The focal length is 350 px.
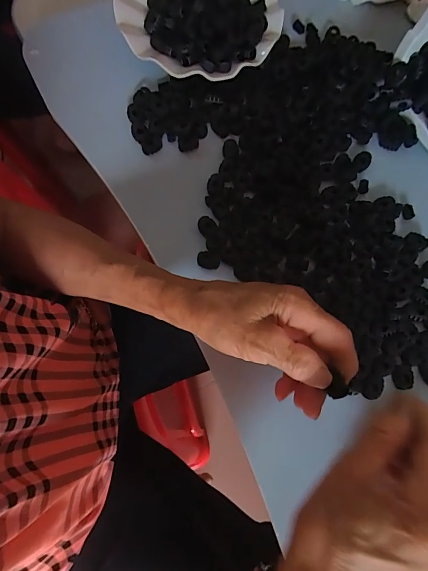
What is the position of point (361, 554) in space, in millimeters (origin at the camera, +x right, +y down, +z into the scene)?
(73, 133, 163)

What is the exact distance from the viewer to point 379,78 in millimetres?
379

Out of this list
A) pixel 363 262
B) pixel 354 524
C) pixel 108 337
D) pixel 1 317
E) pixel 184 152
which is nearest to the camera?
pixel 354 524

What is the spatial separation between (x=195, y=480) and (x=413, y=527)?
1.177 ft

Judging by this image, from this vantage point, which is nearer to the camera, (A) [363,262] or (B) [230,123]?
(A) [363,262]

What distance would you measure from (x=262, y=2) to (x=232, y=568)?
0.662 m

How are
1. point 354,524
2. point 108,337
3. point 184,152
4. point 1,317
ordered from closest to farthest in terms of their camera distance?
point 354,524 → point 1,317 → point 184,152 → point 108,337

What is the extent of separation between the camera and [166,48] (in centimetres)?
39.9

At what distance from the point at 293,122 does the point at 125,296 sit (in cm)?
25.4

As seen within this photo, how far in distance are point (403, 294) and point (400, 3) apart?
1.217 ft

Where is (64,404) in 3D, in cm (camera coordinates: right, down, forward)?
(-12.5, 10.1, 29.5)

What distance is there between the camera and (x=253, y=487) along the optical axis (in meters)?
0.874

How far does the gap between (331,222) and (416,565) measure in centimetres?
27.7

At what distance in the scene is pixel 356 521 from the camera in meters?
0.168

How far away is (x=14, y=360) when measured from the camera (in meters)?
0.238

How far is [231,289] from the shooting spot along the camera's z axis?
23.8cm

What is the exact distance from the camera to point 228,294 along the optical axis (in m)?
0.234

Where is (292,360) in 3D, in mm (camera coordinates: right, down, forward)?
(51, 49, 221)

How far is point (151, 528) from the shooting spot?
0.431m

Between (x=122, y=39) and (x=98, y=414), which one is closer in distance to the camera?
(x=98, y=414)

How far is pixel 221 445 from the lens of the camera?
93.7cm

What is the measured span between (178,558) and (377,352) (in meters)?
0.345

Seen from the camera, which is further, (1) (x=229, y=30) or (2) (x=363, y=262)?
(1) (x=229, y=30)
